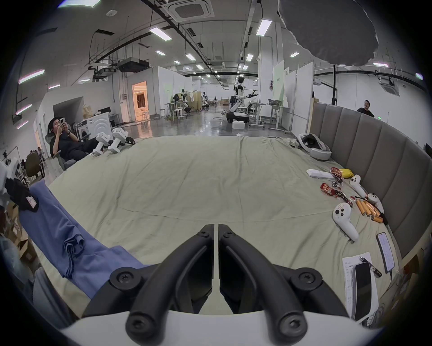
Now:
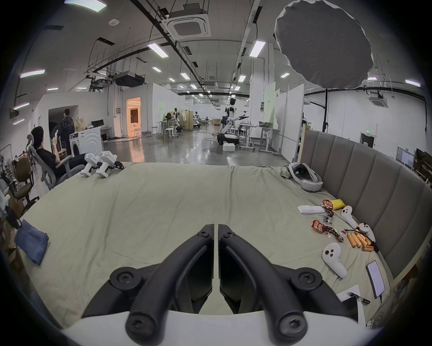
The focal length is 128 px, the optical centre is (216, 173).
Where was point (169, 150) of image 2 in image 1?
[178, 130]
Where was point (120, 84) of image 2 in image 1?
[124, 70]
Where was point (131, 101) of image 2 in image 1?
[136, 86]
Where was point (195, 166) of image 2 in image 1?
[206, 136]
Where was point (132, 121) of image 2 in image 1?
[139, 106]
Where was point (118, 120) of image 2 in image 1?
[125, 106]
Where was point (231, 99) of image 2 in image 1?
[240, 78]
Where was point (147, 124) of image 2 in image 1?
[155, 107]
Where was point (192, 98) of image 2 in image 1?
[199, 79]
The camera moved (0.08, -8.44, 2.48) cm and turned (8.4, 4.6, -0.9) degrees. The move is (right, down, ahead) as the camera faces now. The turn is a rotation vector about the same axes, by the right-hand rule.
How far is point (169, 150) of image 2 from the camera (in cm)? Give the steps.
In image 1: (178, 130)
Lens distortion: small
With the camera's turn undone = (178, 130) rotated by (-8.4, -4.6, 0.9) degrees = (169, 149)
Disparity in y = 149 - 150 = -1 px, too small to triangulate
Estimated depth ≈ 347.8 cm
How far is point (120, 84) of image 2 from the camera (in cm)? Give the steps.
In image 1: (124, 70)
Lens distortion: too large to triangulate
Estimated depth ≈ 423.0 cm
